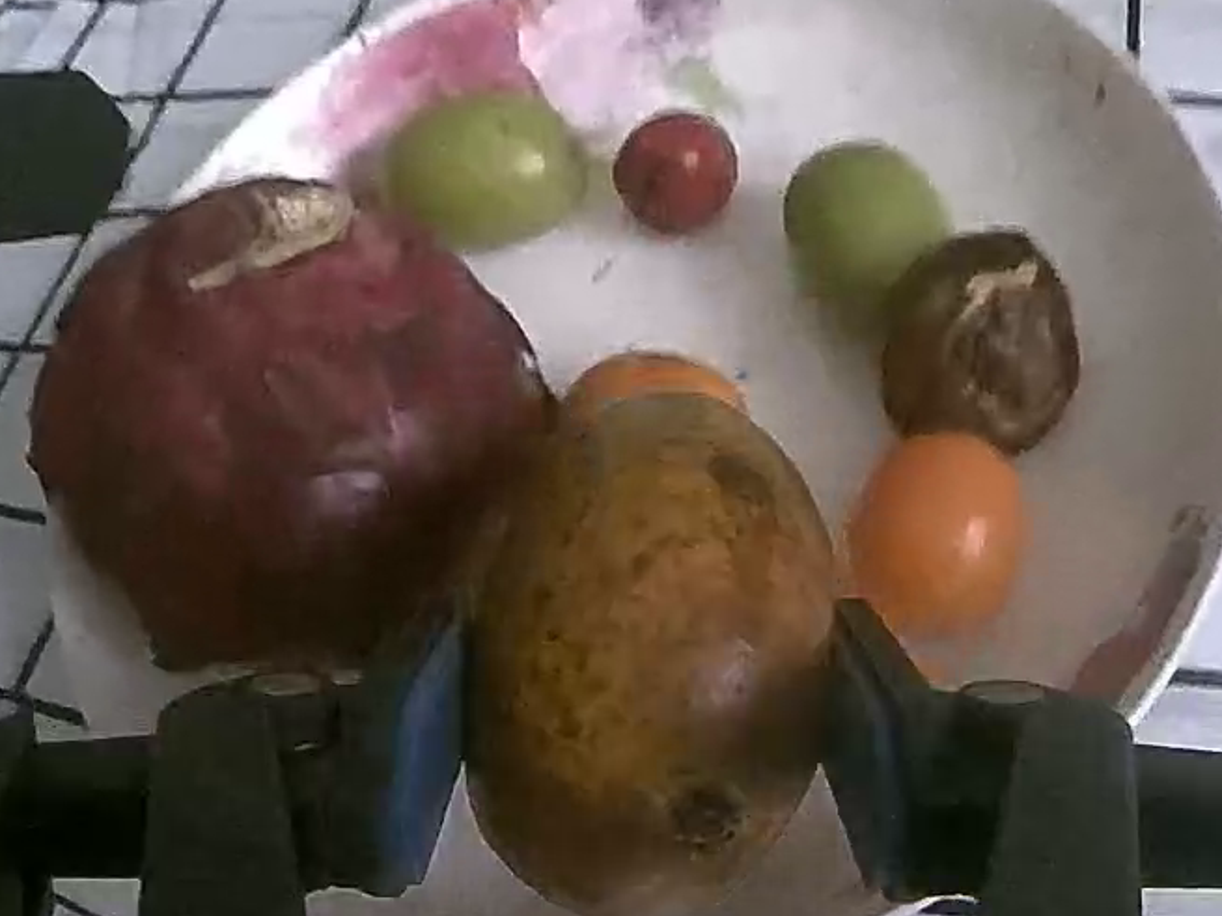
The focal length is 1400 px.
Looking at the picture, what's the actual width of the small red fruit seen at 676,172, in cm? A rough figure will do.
roughly 2 cm
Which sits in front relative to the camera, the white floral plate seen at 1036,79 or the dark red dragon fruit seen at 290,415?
the dark red dragon fruit
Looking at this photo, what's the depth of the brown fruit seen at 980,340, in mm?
roughly 201 mm
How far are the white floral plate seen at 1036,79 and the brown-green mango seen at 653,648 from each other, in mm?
roughly 152 mm
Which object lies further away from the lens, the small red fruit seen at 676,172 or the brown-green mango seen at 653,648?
the small red fruit
